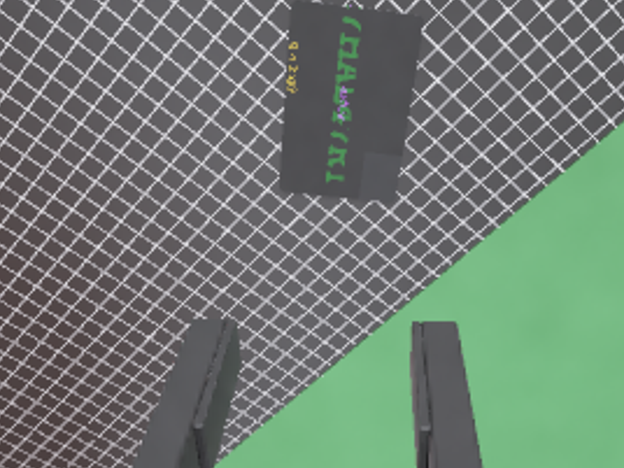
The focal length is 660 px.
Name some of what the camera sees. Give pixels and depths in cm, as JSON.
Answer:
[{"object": "card", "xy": [348, 98], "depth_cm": 27.9}]

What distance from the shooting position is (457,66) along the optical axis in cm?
27.0

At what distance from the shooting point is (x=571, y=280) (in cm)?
117.8

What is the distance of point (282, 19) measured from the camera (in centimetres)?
26.5

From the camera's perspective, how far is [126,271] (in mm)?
332

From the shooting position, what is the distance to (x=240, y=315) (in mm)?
343
